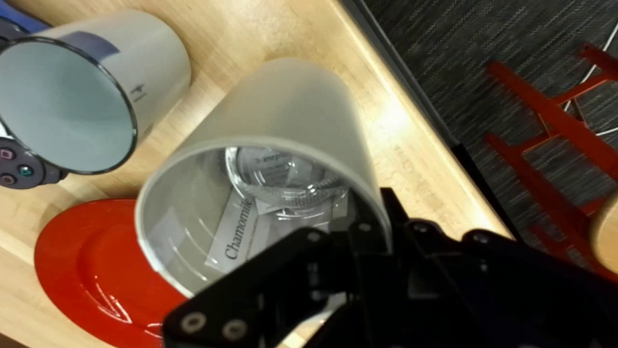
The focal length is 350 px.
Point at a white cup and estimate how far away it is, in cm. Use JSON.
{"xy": [71, 127], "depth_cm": 21.2}
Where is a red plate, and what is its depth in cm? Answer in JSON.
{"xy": [104, 286], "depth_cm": 39.9}
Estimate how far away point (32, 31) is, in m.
0.23
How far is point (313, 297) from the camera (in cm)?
12.1
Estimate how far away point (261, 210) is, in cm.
21.1
